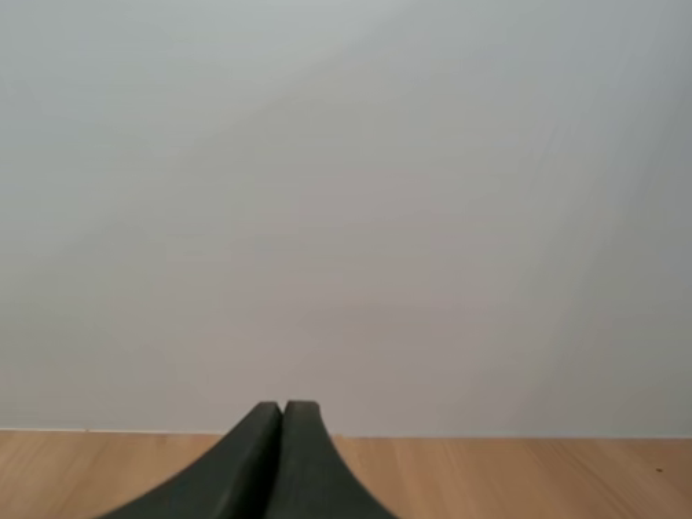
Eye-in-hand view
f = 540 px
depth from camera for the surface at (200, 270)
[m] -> about 0.460m
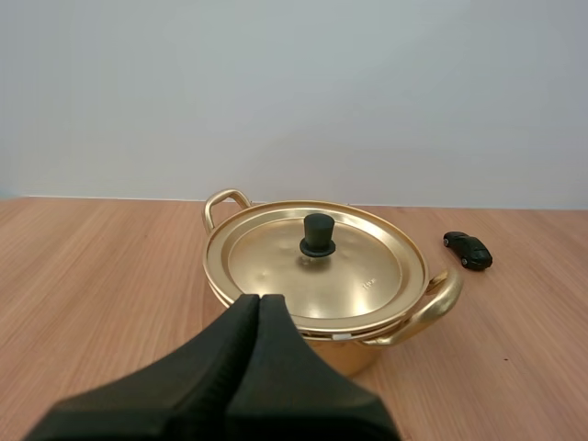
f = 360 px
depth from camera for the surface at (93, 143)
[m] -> about 0.443m
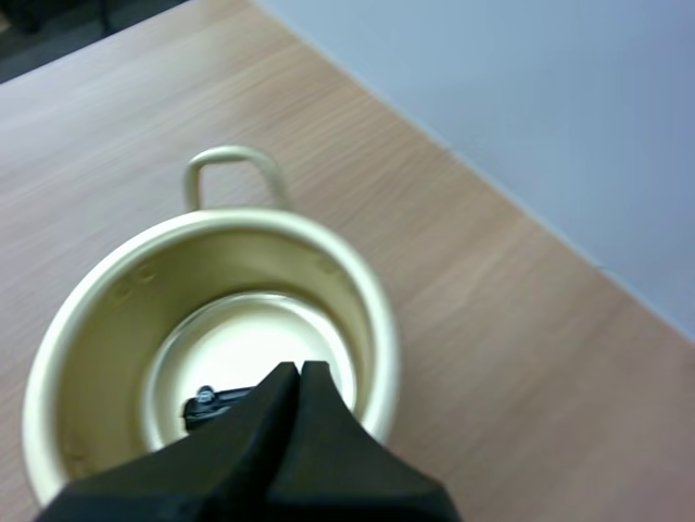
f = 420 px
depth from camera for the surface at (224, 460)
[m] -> about 0.061m
